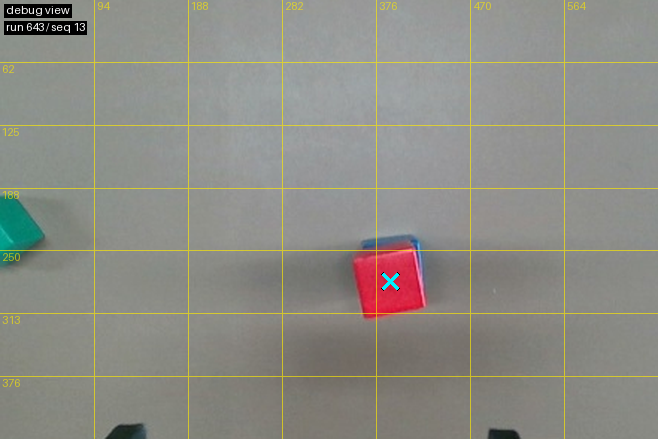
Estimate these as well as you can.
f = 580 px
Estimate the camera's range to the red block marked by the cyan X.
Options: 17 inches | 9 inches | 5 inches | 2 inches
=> 17 inches
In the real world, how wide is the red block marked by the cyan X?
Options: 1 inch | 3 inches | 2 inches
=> 2 inches
